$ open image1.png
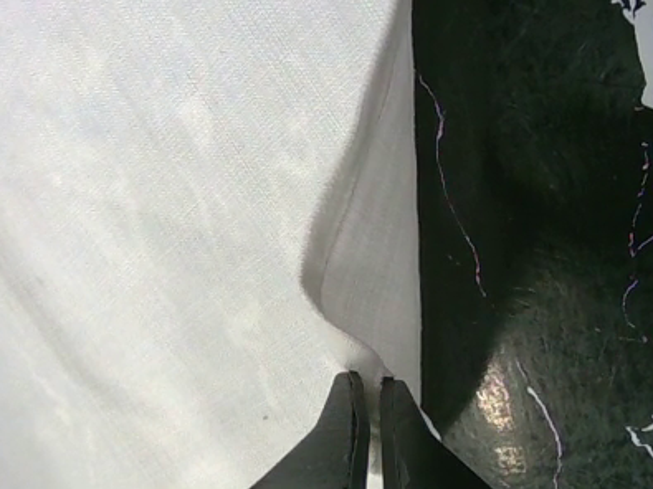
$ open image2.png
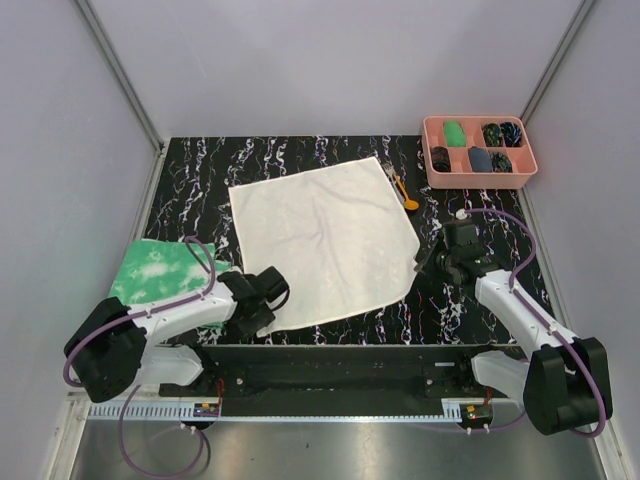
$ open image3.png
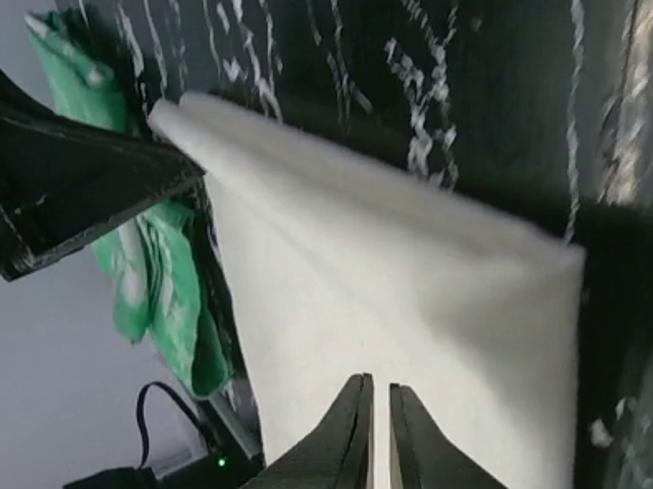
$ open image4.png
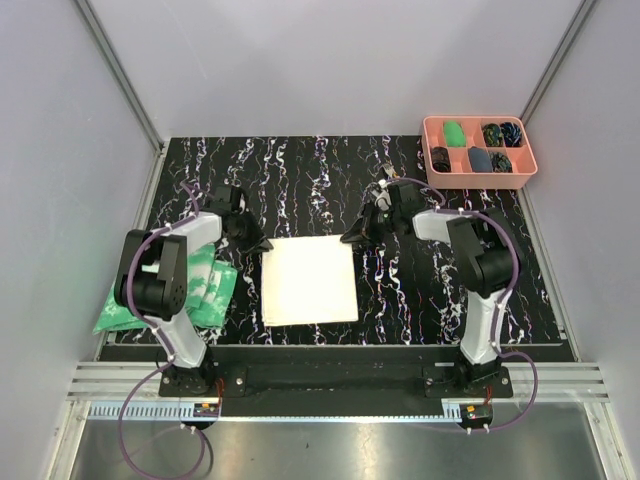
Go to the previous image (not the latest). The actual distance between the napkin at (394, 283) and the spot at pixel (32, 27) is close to 0.49 meters.
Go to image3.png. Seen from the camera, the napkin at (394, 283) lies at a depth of 0.18 meters.
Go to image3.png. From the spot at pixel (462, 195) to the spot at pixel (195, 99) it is 0.17 meters.
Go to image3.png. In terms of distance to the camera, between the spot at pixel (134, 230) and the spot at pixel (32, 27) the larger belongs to the spot at pixel (32, 27).
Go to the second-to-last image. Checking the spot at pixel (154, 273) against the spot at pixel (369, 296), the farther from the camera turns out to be the spot at pixel (154, 273).
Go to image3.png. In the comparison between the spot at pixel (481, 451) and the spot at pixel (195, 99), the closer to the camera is the spot at pixel (481, 451).
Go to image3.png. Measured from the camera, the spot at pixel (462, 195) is 0.17 meters away.
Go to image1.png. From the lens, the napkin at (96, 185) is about 0.27 meters away.
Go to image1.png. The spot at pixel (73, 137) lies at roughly 0.27 meters from the camera.
